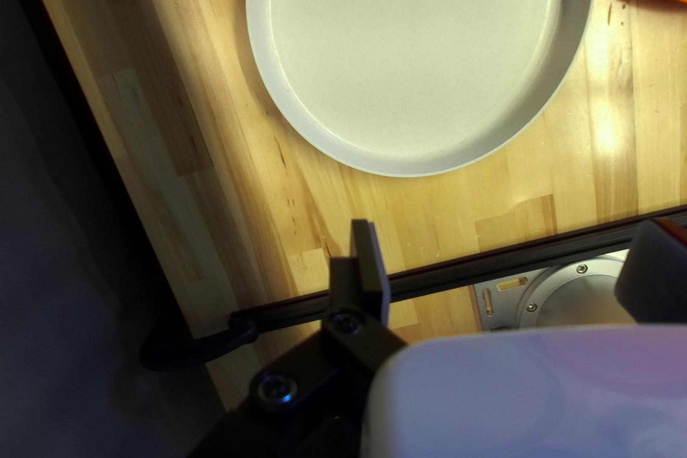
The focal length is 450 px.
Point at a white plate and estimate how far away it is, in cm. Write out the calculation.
Pixel: (410, 82)
Endpoints: (267, 88), (557, 88)
Apparent span = 557 - 267 = 290 px
Real span: about 22.5 cm
Depth = focal length * real span / apparent span = 450 * 22.5 / 290 = 34.9 cm
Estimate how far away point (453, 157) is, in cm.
37.5
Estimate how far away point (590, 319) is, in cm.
35.6
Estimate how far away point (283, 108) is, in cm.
35.3
